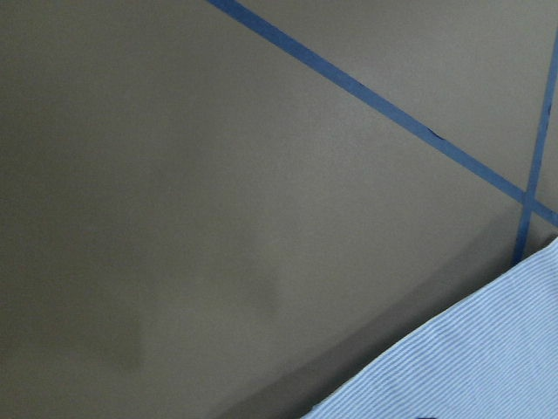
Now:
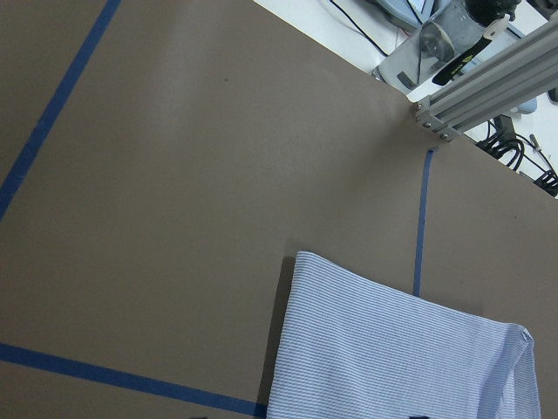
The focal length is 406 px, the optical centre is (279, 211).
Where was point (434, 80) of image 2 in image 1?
out of view
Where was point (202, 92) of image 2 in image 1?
out of view
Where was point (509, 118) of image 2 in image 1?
out of view
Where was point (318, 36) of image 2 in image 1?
out of view
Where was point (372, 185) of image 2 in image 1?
out of view
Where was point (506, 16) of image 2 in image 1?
out of view
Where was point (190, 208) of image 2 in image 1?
out of view
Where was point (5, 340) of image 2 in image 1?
out of view
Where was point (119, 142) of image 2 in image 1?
out of view
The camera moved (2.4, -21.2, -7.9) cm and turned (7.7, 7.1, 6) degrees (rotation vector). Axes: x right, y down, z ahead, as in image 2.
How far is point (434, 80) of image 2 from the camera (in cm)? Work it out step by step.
Same point in image 1: out of view, so can't triangulate
Depth ≈ 58.3 cm
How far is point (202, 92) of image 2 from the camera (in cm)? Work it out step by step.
Same point in image 1: out of view, so can't triangulate
Depth ≈ 39.1 cm
